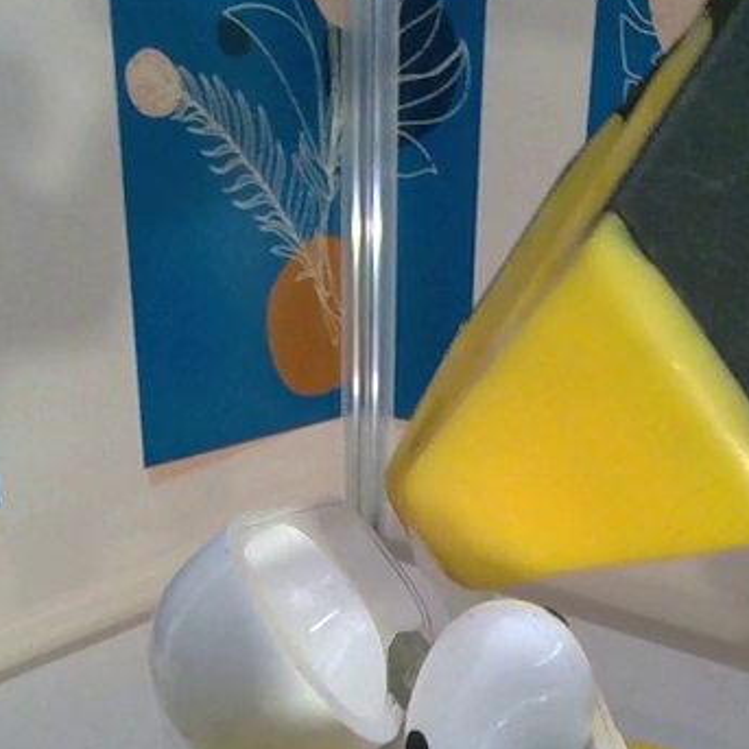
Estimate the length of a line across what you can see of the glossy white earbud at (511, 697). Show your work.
Actual span ≈ 1.5 cm
Opposite edges: (411, 697), (597, 697)
Span in the image = 597 − 411 = 186 px
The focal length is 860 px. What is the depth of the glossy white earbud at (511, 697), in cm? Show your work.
Depth = focal length × actual span / span in the image = 860 × 1.5 / 186 = 6.9 cm
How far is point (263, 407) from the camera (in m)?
0.83
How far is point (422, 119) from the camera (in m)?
0.84
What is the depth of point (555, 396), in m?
0.08
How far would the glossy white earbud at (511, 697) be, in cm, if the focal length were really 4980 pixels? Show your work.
Depth = focal length × actual span / span in the image = 4980 × 1.5 / 186 = 40.2 cm
